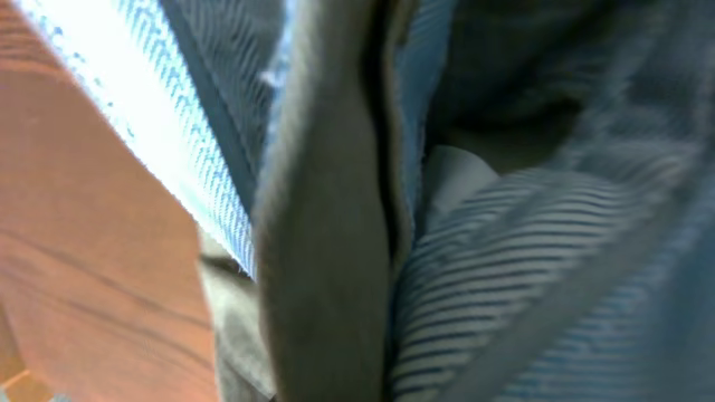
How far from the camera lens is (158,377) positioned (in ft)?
1.238

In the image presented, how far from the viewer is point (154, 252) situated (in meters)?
0.305

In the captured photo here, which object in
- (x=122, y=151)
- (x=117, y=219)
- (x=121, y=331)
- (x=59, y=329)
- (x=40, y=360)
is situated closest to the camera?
(x=122, y=151)

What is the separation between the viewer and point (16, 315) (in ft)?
1.554

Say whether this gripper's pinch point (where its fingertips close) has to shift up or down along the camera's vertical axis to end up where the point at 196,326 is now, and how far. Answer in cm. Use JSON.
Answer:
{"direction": "down", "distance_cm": 7.6}

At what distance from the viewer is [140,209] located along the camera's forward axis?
0.293 m

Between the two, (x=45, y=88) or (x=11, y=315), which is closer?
(x=45, y=88)

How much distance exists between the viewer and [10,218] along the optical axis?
1.270 ft

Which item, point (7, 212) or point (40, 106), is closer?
point (40, 106)

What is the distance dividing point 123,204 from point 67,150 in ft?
0.229

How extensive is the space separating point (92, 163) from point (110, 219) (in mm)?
50

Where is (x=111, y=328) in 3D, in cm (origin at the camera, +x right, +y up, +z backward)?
(-26.6, -13.5, -38.3)

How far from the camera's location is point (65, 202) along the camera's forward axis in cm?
33.5

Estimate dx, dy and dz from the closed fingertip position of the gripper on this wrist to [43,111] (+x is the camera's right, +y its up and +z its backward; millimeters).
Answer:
(-265, 110, -206)

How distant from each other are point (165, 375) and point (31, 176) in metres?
0.234

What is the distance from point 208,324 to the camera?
1.013 feet

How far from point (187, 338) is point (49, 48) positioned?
0.260 meters

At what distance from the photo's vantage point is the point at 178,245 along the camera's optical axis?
289 mm

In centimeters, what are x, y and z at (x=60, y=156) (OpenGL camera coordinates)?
(-26.1, 3.9, -31.2)

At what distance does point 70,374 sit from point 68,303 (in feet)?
0.453

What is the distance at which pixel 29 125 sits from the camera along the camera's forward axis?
316mm

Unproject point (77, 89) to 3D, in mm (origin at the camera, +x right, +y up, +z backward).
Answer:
(-217, 86, -275)

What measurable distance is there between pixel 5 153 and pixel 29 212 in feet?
0.202

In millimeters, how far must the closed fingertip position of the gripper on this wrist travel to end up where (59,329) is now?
513

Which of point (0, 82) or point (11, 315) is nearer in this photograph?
point (0, 82)

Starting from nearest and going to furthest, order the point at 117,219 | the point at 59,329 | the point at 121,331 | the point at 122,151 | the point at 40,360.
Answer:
1. the point at 122,151
2. the point at 117,219
3. the point at 121,331
4. the point at 59,329
5. the point at 40,360
